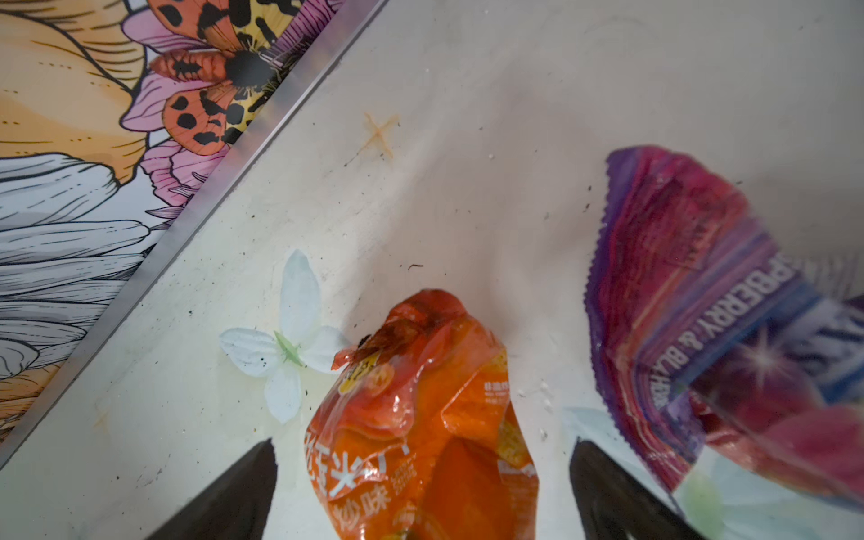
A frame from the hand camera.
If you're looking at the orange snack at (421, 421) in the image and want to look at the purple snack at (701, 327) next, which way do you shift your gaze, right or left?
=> right
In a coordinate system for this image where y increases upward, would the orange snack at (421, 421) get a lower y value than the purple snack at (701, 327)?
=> yes
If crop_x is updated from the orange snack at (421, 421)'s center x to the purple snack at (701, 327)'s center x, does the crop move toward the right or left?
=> right
